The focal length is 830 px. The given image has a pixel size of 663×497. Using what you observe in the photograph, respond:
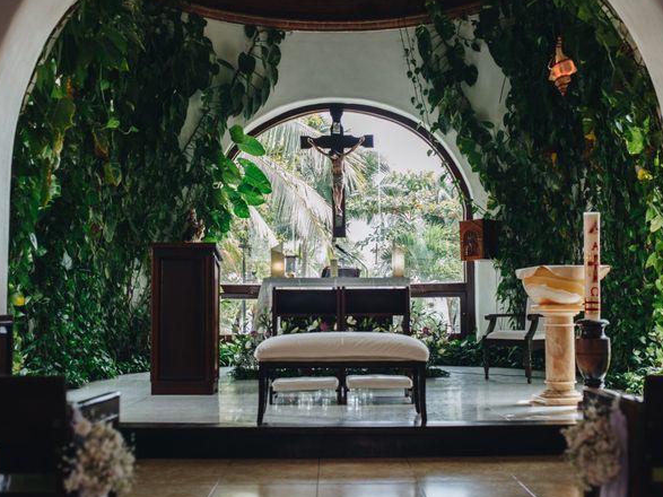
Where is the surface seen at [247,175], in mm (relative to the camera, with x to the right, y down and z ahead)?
(-908, -791, 9005)

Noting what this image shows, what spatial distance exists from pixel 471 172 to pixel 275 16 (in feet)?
9.27

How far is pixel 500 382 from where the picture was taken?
7.03m

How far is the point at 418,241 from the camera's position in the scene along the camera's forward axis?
12.0 meters

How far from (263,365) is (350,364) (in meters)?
0.52

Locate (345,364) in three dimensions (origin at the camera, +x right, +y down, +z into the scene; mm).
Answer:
(80, 686, 4921)

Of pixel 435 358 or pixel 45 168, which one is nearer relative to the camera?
pixel 45 168

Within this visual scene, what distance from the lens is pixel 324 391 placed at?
254 inches

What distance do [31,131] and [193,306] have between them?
80.8 inches

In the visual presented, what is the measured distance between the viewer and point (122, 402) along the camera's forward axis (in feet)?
18.9

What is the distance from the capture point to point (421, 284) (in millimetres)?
9546

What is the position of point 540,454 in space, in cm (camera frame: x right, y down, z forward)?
(115, 113, 456)

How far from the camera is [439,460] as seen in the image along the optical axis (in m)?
4.45

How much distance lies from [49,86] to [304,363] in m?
2.13

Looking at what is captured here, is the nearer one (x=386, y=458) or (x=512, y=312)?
(x=386, y=458)

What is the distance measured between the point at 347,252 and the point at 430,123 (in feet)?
12.4

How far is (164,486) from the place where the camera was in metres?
3.88

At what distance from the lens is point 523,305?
8.36 m

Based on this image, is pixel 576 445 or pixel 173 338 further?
pixel 173 338

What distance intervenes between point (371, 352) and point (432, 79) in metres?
4.95

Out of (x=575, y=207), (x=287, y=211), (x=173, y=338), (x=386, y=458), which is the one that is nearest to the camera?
(x=386, y=458)

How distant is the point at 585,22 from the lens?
5634mm

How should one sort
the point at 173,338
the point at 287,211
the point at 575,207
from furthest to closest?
the point at 287,211 > the point at 575,207 > the point at 173,338
